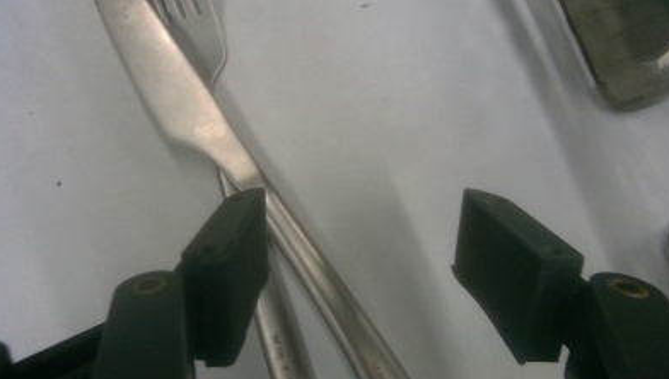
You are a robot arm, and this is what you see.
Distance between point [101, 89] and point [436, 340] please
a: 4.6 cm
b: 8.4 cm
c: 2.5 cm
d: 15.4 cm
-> d
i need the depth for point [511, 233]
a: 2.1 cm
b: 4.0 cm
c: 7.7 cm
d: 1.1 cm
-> c
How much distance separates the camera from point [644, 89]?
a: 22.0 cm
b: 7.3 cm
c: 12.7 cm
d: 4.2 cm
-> c
